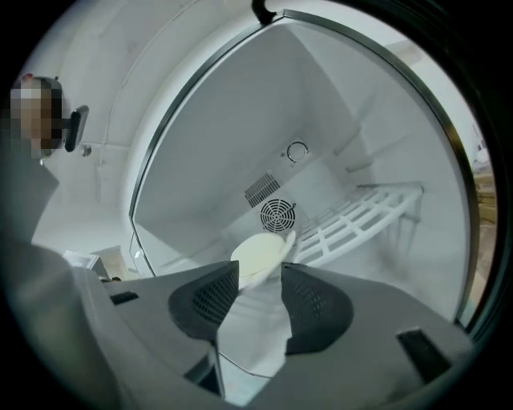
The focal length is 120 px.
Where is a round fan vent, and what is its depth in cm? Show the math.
Location: (276, 214)
Edges: (260, 215), (295, 215)
Size in pixels = 295 − 260 = 35 px
Real size ≈ 7.8 cm
Depth = focal length × real size ÷ size in pixels = 120 × 7.8 ÷ 35 = 26.7 cm
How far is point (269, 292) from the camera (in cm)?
30.7
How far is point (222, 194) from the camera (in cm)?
31.6
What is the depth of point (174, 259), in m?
0.20
